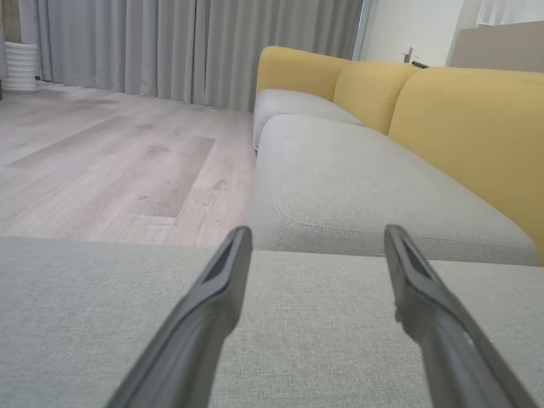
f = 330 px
The depth at pixel (126,205) is 1.24 m.
The segment joining pixel (332,200) and pixel (125,355) has a length of 0.43 m.
Of pixel (419,94) and pixel (6,7), the one sitting further away is pixel (6,7).
As far as I can tell, pixel (113,34) is 3.22 m from the camera.
